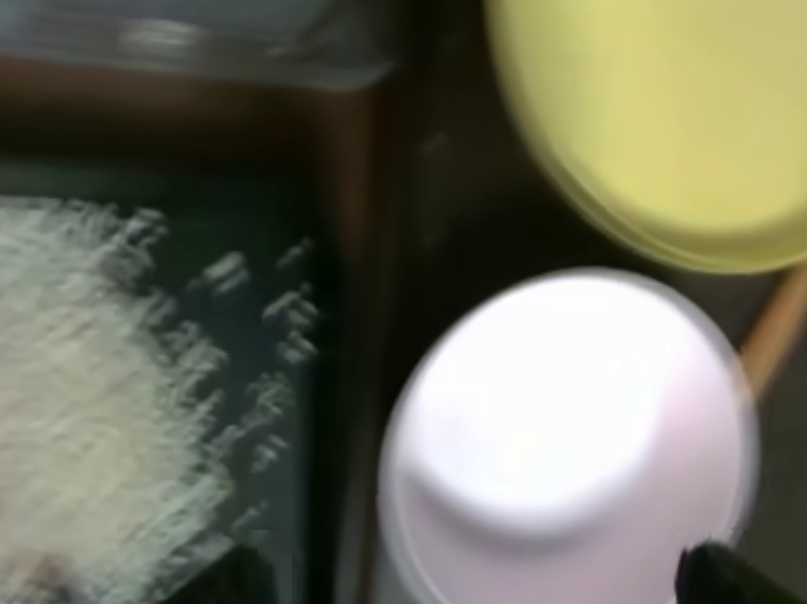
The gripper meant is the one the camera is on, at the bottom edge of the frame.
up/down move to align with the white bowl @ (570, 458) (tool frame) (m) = down by 0.09
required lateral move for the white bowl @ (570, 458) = right
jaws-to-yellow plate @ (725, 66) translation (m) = right by 0.10; up by 0.04; forward by 0.21
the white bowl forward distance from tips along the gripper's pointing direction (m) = 0.14
